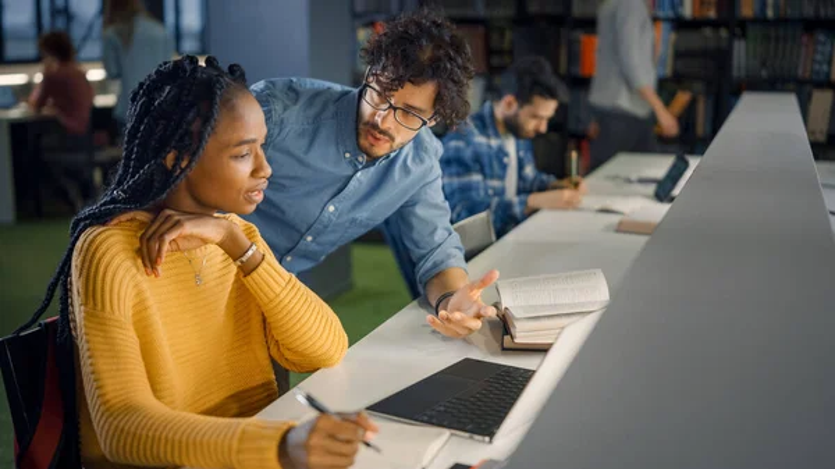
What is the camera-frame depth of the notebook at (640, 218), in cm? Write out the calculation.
Edges: (615, 230), (670, 204)
Real size across the view ≈ 19.1 cm
Size in pixels = sqrt((670 - 615)^2 + (230 - 204)^2) = 61 px
Focal length ≈ 930 px
Depth = focal length * real size / size in pixels = 930 * 19.1 / 61 = 291.2 cm
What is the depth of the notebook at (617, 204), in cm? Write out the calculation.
Edges: (582, 200), (658, 202)
Real size across the view ≈ 27.4 cm
Size in pixels = sqrt((658 - 582)^2 + (202 - 200)^2) = 76 px
Depth = focal length * real size / size in pixels = 930 * 27.4 / 76 = 335.3 cm
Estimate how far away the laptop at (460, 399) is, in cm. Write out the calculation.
Edges: (365, 409), (534, 371)
Real size across the view ≈ 27.7 cm
Size in pixels = sqrt((534 - 365)^2 + (409 - 371)^2) = 173 px
Depth = focal length * real size / size in pixels = 930 * 27.7 / 173 = 148.9 cm
